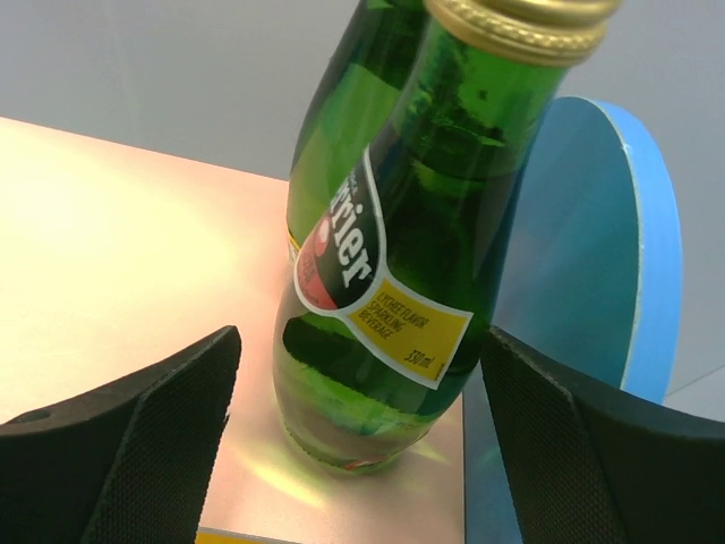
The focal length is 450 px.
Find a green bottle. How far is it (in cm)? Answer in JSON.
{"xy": [386, 306], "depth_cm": 10.0}
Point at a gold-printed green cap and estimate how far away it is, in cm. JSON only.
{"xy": [547, 33], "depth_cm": 6.4}
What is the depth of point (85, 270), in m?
0.224
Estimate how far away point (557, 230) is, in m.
0.161
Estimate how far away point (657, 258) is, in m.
0.114
